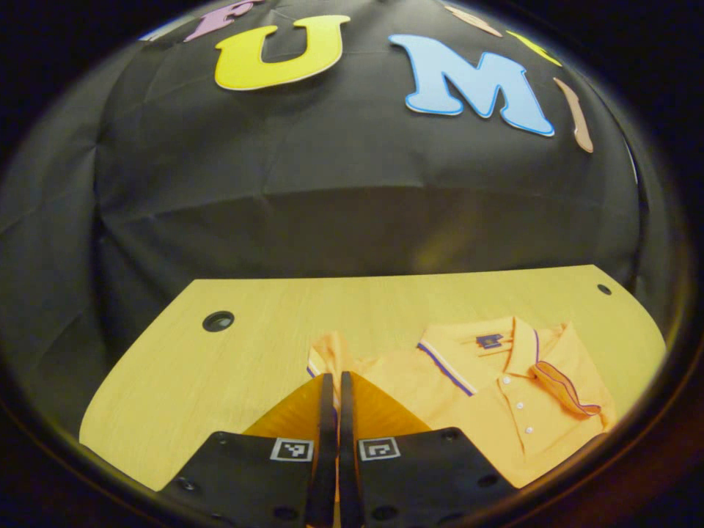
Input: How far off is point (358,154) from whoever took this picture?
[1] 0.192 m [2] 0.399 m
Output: [2] 0.399 m
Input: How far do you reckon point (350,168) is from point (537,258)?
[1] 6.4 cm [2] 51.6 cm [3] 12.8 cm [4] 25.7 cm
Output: [2] 51.6 cm
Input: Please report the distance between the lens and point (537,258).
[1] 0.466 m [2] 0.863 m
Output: [1] 0.466 m
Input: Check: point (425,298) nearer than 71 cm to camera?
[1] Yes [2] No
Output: [1] Yes
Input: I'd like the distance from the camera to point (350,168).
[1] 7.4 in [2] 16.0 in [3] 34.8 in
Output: [2] 16.0 in
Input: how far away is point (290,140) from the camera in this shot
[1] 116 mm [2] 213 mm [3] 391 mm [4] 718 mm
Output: [3] 391 mm
